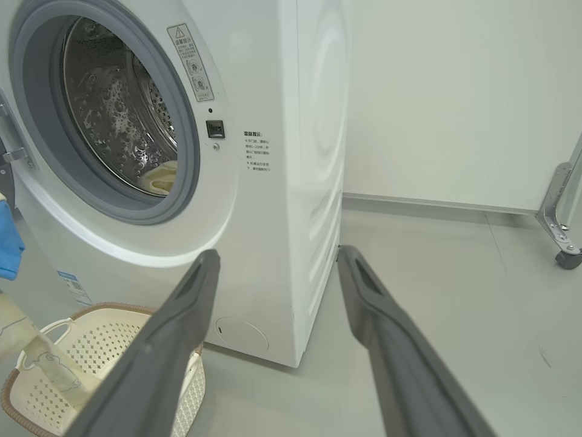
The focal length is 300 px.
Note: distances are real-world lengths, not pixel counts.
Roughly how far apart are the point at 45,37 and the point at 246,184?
14.86 inches

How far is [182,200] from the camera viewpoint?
44.5 centimetres

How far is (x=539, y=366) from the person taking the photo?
0.583 metres

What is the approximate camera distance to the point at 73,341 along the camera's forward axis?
548 mm

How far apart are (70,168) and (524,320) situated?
3.208 feet

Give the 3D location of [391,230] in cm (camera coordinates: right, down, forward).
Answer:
(32.1, 3.9, 96.3)

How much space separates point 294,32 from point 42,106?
44.4 centimetres

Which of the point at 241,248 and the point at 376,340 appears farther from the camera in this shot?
the point at 241,248

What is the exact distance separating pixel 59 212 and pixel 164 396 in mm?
644

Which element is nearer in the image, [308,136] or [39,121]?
[308,136]

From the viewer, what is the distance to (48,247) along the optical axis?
2.036ft

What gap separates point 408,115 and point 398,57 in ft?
0.500

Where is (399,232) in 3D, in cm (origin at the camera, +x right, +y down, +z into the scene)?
(34.3, 4.6, 95.0)

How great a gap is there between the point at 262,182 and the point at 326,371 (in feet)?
1.396

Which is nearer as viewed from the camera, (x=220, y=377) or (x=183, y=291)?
(x=183, y=291)

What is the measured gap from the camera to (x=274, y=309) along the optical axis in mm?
488

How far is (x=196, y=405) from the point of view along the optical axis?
488 mm

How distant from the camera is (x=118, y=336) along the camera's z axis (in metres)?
0.598

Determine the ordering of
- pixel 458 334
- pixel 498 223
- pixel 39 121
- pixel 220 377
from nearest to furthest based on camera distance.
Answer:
pixel 39 121
pixel 220 377
pixel 458 334
pixel 498 223

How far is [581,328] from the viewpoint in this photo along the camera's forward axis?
0.647 meters

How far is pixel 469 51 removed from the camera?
74.3 centimetres

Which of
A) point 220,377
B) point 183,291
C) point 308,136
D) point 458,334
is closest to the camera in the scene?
point 183,291

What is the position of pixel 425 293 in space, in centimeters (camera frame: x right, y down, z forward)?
(33.3, 18.6, 74.8)
